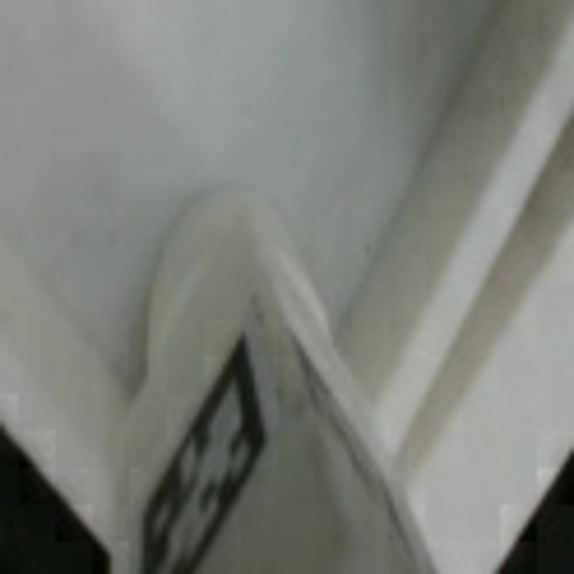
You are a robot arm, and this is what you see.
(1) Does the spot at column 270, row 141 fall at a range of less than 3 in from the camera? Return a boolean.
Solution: False
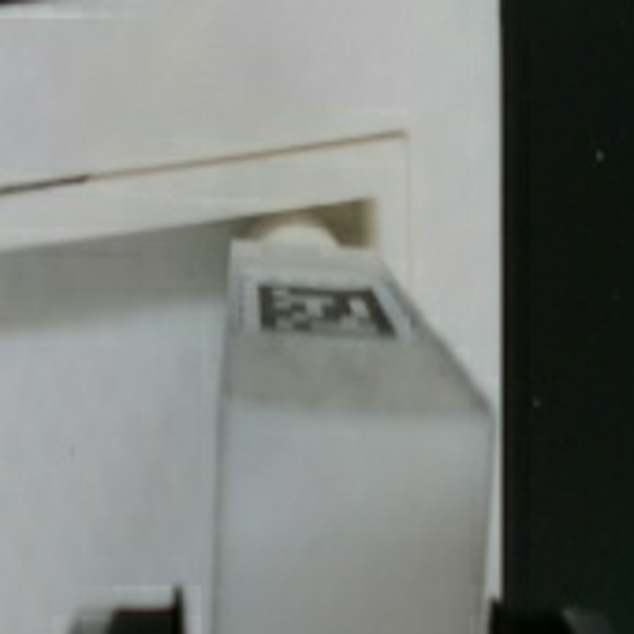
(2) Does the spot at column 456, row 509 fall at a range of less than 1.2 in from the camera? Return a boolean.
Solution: False
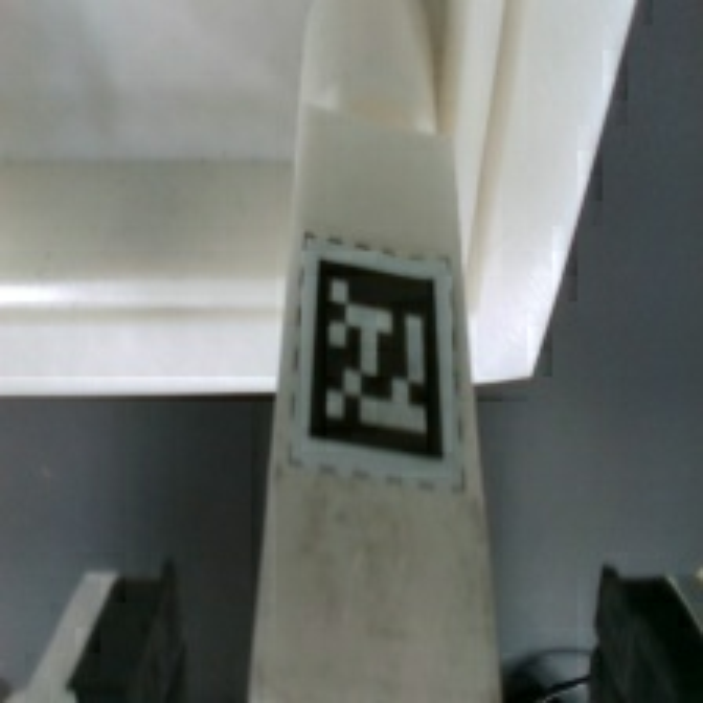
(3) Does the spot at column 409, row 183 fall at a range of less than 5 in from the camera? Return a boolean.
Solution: True
